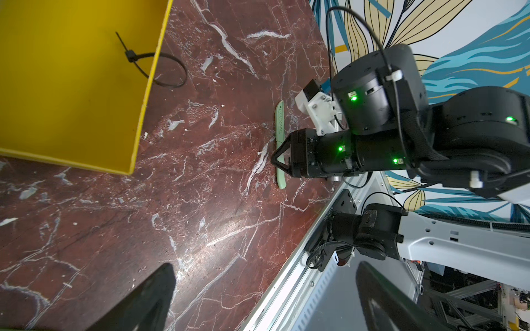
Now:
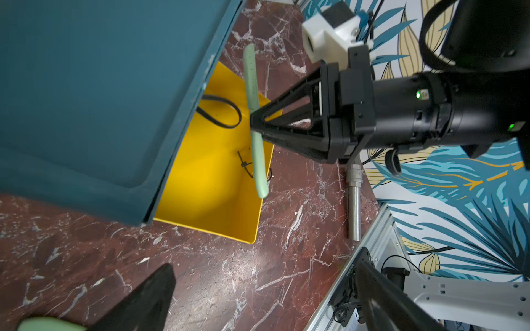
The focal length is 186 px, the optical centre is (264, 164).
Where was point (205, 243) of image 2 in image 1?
[120, 194]
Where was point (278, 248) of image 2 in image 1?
[235, 195]
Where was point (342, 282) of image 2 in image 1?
[320, 226]
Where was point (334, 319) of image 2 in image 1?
[309, 266]
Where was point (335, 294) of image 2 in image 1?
[311, 239]
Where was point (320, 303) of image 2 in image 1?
[294, 251]
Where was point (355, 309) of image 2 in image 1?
[334, 253]
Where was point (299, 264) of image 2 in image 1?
[266, 212]
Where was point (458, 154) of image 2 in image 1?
[458, 65]
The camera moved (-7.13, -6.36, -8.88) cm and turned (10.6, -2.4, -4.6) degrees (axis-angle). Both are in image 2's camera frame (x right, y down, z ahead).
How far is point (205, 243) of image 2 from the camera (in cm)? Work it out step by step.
Same point in image 1: (120, 194)
Lens distortion: small
Without the rotation = (120, 194) rotated by (-10.6, 2.4, 4.6) degrees = (123, 217)
Shift in x = 123 − 205 = -82 px
Pixels from centre = 123 − 264 = -141 px
Depth = (focal length × move right − pixels from centre × move ahead) ÷ shift = (186 × (-7.13) − (-141) × (-8.88)) ÷ (-82) = (-1326.18 − 1252.08) ÷ (-82) = -2578.26 ÷ (-82) = 31.4 cm
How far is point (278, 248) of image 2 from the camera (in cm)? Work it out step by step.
Same point in image 1: (235, 195)
Lens distortion: small, but non-square pixels can throw off triangulation
Depth ≈ 39.2 cm
